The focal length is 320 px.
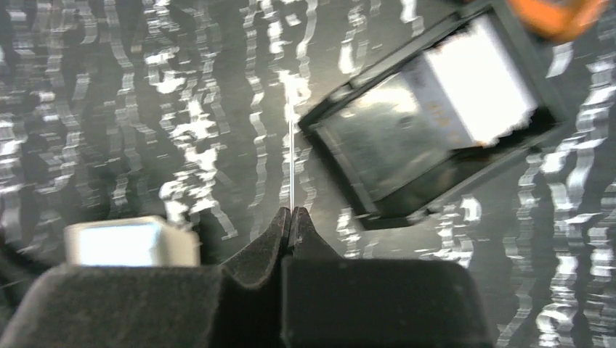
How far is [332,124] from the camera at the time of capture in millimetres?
313

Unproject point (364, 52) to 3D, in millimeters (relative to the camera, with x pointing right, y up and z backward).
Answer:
(54, 120, -302)

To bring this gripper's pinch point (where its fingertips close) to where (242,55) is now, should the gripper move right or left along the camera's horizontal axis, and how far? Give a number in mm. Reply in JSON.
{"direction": "left", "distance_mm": 58}

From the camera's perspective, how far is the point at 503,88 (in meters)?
0.25

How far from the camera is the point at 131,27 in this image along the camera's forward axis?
31.3cm

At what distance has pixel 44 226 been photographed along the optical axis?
354 mm

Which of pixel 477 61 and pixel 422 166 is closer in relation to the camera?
pixel 477 61

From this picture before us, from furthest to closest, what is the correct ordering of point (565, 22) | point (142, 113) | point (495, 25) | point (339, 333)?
point (142, 113) → point (565, 22) → point (495, 25) → point (339, 333)

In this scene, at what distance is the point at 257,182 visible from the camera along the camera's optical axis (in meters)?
0.33

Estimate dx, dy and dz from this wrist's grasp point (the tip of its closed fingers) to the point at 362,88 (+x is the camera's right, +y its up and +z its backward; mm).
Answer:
(49, 86, -92)

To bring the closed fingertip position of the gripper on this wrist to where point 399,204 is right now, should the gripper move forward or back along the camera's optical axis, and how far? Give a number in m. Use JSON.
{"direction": "forward", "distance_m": 0.130}

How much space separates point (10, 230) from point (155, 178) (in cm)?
18.9

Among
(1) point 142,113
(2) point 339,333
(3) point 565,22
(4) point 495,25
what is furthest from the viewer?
(1) point 142,113

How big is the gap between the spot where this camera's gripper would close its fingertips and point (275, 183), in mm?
181

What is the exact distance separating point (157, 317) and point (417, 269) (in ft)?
0.09

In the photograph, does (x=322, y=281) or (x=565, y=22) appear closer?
(x=322, y=281)

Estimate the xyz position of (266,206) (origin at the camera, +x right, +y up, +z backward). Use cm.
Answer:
(-4.5, -3.1, -33.3)

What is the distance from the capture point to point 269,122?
31.9 centimetres

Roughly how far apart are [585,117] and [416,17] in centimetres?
18.8

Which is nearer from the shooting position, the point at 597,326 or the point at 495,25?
the point at 495,25

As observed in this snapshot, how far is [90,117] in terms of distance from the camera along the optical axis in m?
0.33

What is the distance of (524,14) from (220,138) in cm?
29.9

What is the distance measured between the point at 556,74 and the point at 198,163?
361 mm

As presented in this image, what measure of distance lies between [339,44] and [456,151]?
0.15 meters

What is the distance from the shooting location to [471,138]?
26.0 cm

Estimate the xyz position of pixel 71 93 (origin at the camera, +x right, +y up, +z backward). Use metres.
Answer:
(-0.250, 0.088, -0.328)

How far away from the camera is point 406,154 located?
0.31 m
